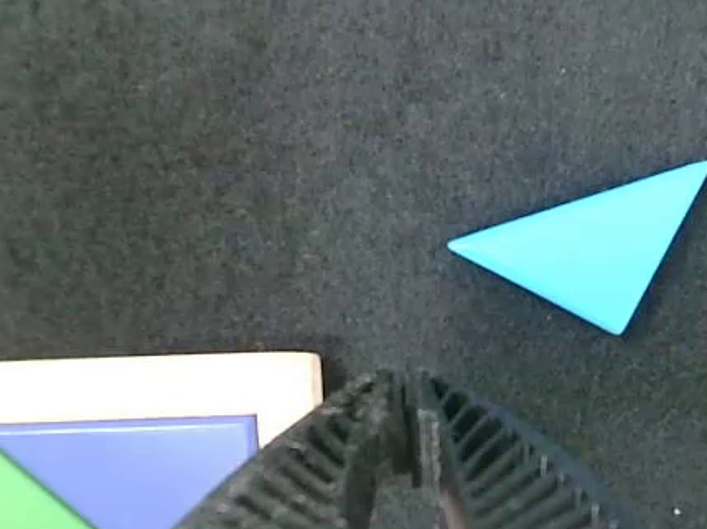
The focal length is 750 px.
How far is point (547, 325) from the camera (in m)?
0.141
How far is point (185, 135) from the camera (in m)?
0.137
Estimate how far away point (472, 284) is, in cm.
14.0
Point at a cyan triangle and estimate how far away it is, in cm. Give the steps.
Position in the image: (590, 246)
Edge pixels: (577, 200), (620, 333)
Size in pixels = sqrt((620 - 577)^2 + (333 - 200)^2) = 140 px
Actual size ≈ 2.5 cm
Distance = focal length * actual size / size in pixels = 750 * 2.5 / 140 = 13.4 cm
